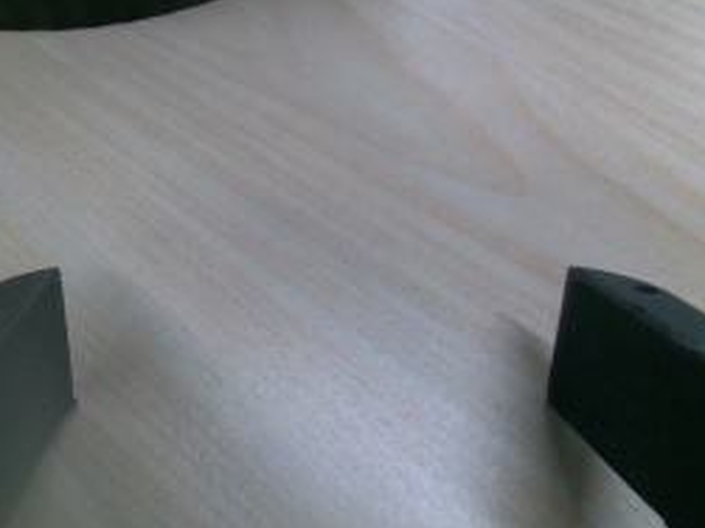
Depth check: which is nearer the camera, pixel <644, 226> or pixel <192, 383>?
That's pixel <192, 383>.

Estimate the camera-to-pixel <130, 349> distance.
Around 0.102 metres.

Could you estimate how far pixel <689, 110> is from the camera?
Somewhere near 0.145 metres.

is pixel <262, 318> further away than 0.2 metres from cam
No.

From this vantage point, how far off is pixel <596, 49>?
0.152 metres.

